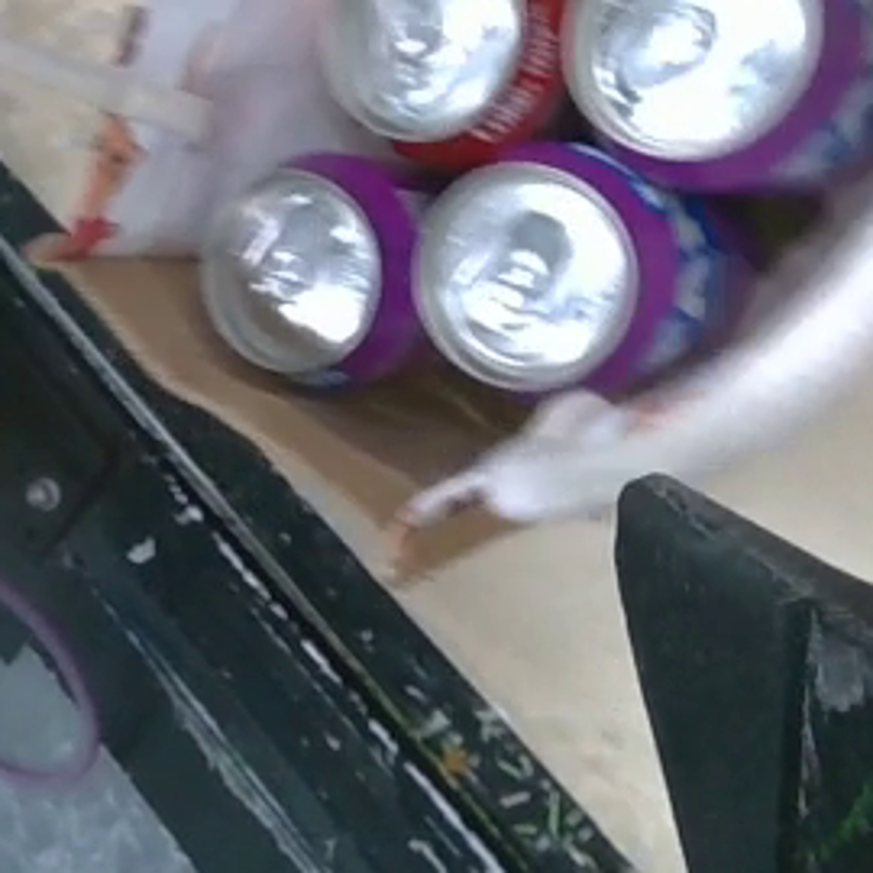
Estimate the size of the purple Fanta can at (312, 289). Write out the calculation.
Real size ≈ 6.1 cm
Opposite edges: (310, 386), (315, 156)
Size in pixels = √((315 - 310)² + (386 - 156)²) = 230 px
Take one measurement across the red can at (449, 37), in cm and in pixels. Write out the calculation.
Real size ≈ 6.0 cm
Opposite edges: (328, 35), (560, 40)
Size in pixels = √((560 - 328)² + (40 - 35)²) = 232 px
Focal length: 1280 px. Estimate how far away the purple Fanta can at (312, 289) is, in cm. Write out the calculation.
Depth = focal length × real size / size in pixels = 1280 × 6.1 / 230 = 33.9 cm
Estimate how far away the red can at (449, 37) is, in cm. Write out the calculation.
Depth = focal length × real size / size in pixels = 1280 × 6.0 / 232 = 33.1 cm
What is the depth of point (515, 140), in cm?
31.1
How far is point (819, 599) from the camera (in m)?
0.102
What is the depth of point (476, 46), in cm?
30.5
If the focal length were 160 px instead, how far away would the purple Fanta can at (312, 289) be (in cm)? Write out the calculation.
Depth = focal length × real size / size in pixels = 160 × 6.1 / 230 = 4.2 cm
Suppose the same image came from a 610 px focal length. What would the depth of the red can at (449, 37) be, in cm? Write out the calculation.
Depth = focal length × real size / size in pixels = 610 × 6.0 / 232 = 15.8 cm
